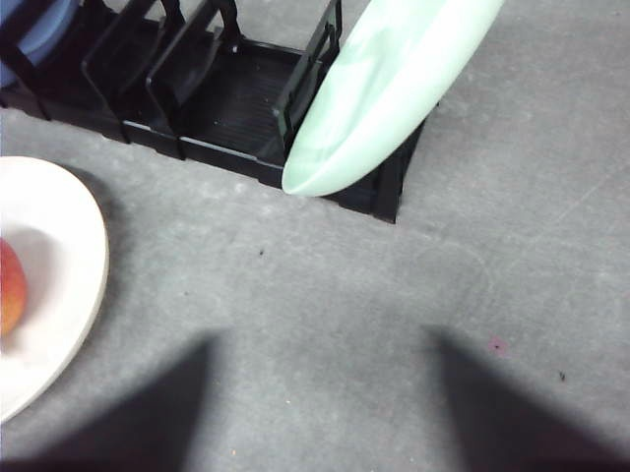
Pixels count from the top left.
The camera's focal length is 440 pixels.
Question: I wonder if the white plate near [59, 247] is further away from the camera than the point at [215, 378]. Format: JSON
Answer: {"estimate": true}

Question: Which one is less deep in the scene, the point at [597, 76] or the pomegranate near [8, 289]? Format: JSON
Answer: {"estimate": "pomegranate near [8, 289]"}

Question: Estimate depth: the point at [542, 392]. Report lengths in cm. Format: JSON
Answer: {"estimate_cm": 24.8}

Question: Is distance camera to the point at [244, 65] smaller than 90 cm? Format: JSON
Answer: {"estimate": true}

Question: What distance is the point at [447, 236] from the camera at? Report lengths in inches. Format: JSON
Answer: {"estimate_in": 11.6}

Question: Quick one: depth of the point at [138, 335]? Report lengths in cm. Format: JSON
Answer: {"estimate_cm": 28.6}

